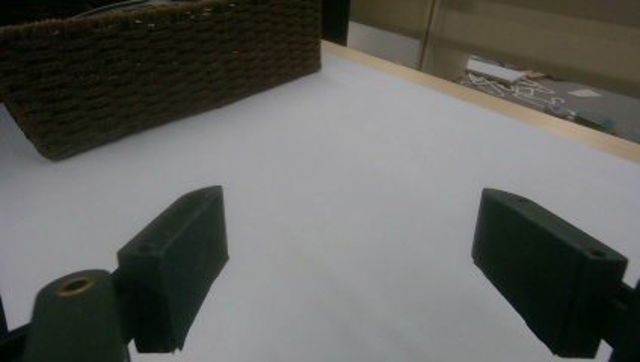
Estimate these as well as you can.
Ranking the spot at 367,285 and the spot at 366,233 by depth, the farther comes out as the spot at 366,233.
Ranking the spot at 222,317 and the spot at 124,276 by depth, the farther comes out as the spot at 222,317.
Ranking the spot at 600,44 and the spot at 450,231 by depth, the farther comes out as the spot at 600,44.
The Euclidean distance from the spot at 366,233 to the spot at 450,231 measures 6.9 centimeters.
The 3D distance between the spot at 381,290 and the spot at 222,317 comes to 10.5 centimeters.
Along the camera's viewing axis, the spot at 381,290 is 22.3 centimeters out.
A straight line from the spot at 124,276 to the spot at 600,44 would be 174.0 centimeters long.
